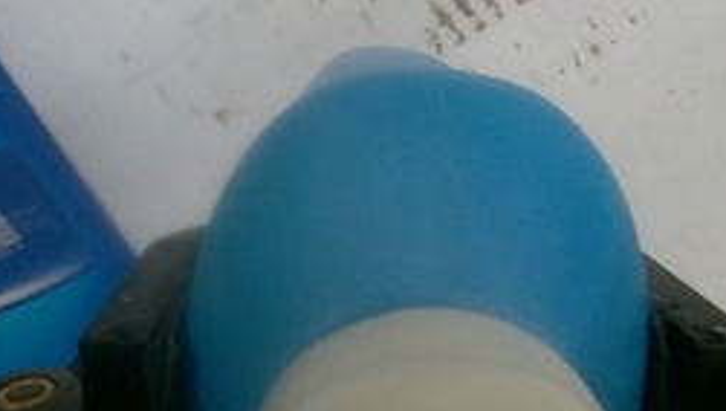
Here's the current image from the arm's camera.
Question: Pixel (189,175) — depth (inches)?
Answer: 13.3 inches

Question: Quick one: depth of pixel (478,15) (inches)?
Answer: 12.8 inches

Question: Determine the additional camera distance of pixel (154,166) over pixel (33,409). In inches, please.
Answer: 10.7 inches

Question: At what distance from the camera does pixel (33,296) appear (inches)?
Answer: 9.4 inches

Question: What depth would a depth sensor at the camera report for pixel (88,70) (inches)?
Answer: 12.8 inches

